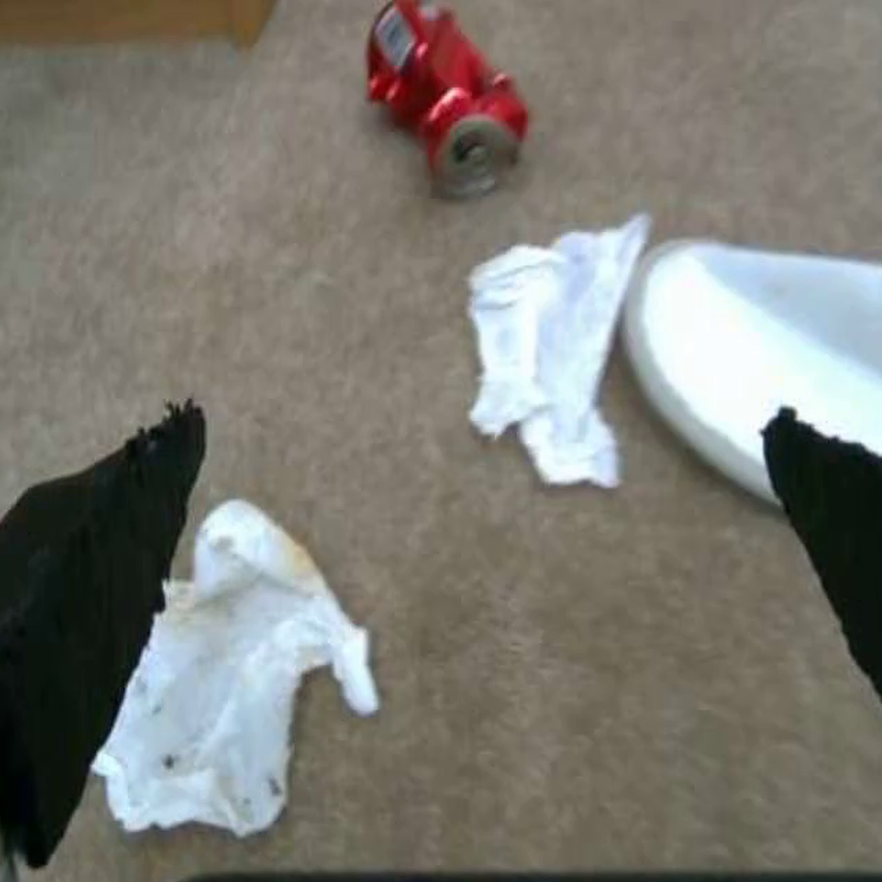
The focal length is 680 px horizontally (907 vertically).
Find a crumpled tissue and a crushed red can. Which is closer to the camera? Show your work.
Crumpled tissue: at (225, 674), depth ≈ 27.1 cm
Crushed red can: at (442, 89), depth ≈ 40.6 cm
Depths: 27.1 < 40.6
Closer: crumpled tissue
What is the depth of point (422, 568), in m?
0.298
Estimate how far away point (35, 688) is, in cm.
7.6
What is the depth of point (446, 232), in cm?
40.5
